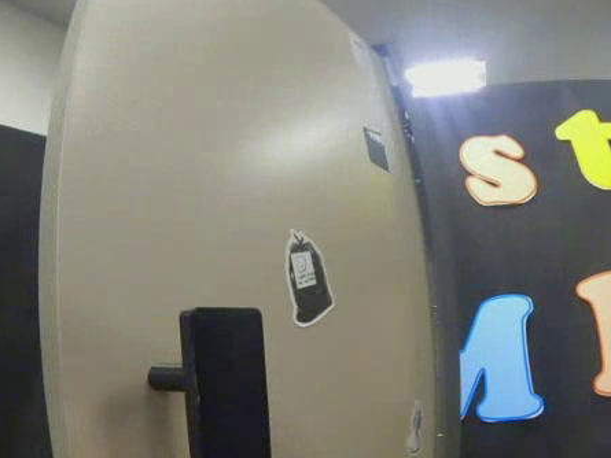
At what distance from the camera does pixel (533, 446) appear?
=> 0.746 m
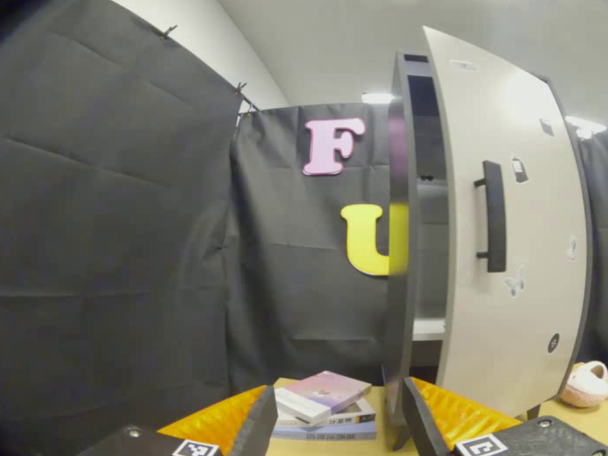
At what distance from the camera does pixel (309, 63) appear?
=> 2.485 m
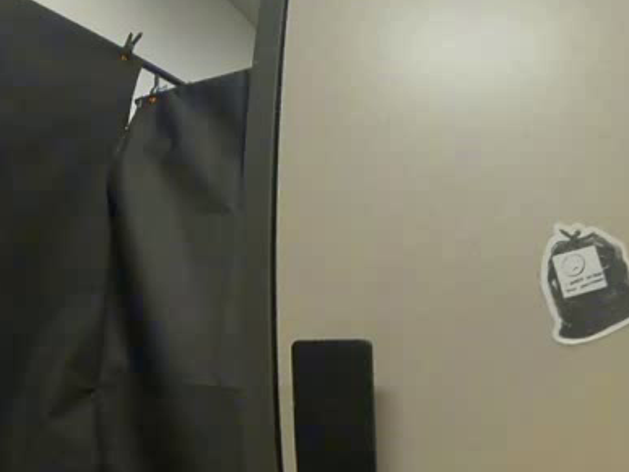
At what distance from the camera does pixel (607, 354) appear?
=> 0.177 m
